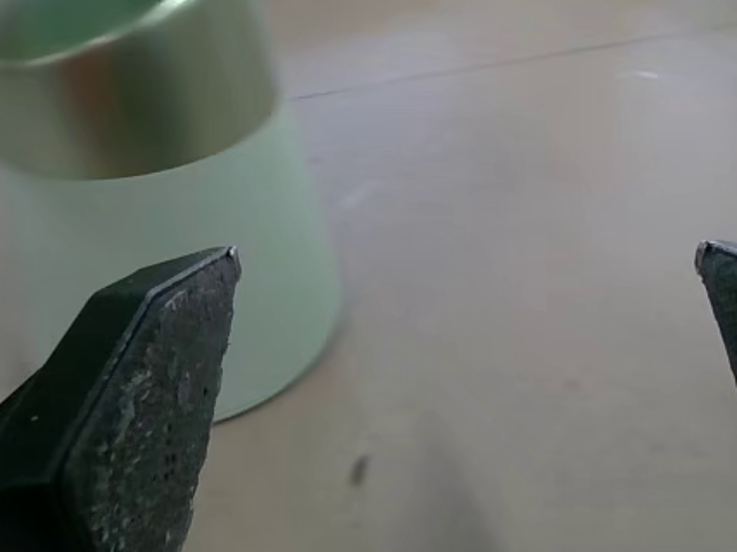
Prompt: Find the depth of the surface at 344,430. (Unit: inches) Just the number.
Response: 6.5

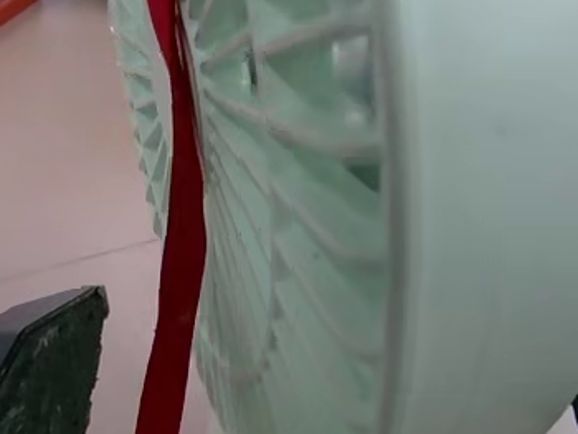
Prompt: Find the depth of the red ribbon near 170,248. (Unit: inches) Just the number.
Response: 4.3

